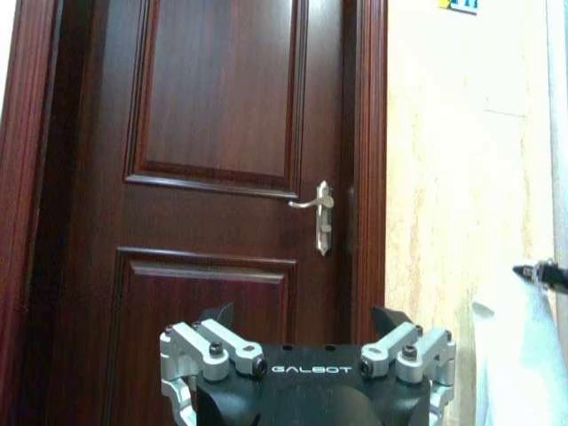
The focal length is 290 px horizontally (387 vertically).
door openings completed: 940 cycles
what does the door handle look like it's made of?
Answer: it looks like shiny silvery metal.
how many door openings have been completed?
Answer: 940 cycles
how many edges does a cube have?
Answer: 12 edges
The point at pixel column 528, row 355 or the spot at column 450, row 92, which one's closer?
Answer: the point at pixel column 528, row 355
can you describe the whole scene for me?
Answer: a dark reddish-brown door with raised panels and a silver handle is shut in front of the camera. a black and silver gripper labelled galbot pokes in at the bottom. on the right there's a pale, cream-coloured wall with something whitish hanging or standing near the edge.
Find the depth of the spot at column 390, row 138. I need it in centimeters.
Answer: 72.4 cm
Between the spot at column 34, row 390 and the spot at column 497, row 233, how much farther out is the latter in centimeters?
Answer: 13.3 cm
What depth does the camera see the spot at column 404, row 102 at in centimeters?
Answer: 73.9 cm
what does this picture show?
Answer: it shows a robot gripper in front of a closed dark brown door next to a cream wall.
